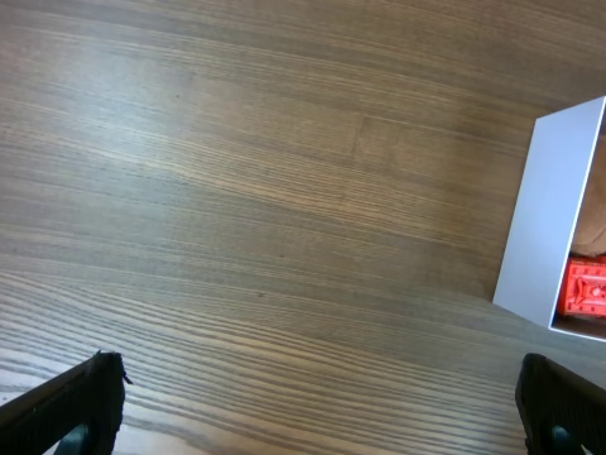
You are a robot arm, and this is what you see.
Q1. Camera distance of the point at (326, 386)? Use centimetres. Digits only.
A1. 40.8

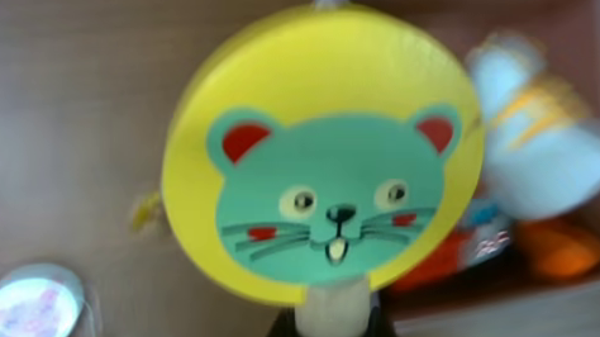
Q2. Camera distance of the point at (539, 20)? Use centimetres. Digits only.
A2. 29.2

